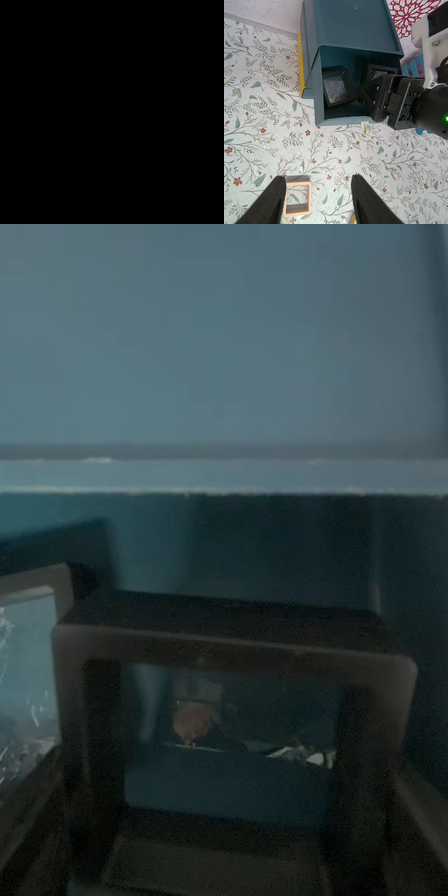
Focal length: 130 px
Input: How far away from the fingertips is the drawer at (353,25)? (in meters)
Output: 0.267 m
